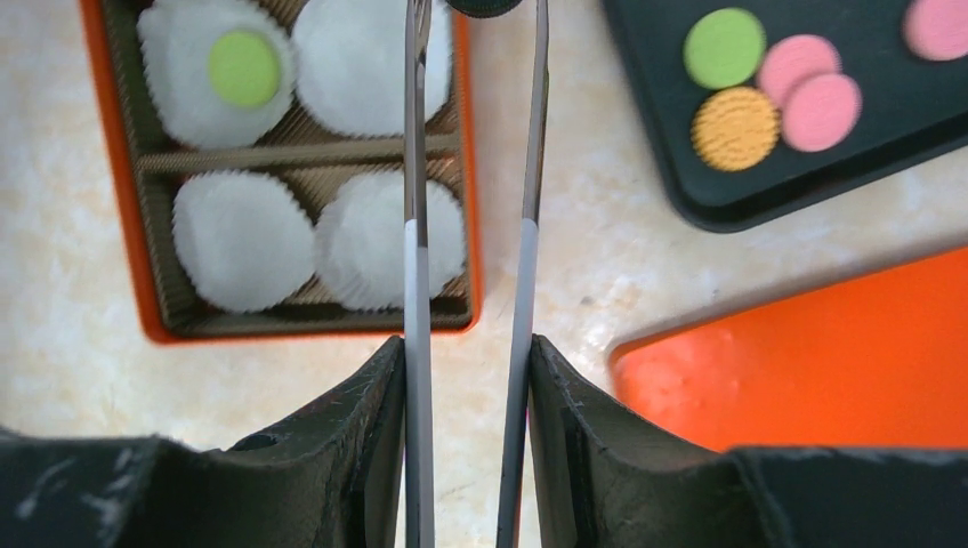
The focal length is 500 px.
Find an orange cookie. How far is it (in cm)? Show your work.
Pixel: (737, 120)
Edges: (692, 129), (779, 129)
Size in pixels = 779 − 692 = 87 px
True size ≈ 5.2 cm
Depth = focal length × true size / size in pixels = 500 × 5.2 / 87 = 29.9 cm
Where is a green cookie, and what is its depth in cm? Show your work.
Pixel: (724, 48)
Edges: (684, 58), (765, 37)
Size in pixels = √((765 − 684)² + (58 − 37)²) = 84 px
True size ≈ 4.7 cm
Depth = focal length × true size / size in pixels = 500 × 4.7 / 84 = 28.0 cm
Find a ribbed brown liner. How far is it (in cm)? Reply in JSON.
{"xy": [314, 159], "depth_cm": 28.3}
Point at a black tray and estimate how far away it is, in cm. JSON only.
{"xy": [912, 126], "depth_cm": 29.9}
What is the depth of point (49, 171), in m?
0.33
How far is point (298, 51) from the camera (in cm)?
29.7
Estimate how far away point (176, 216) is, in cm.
30.6
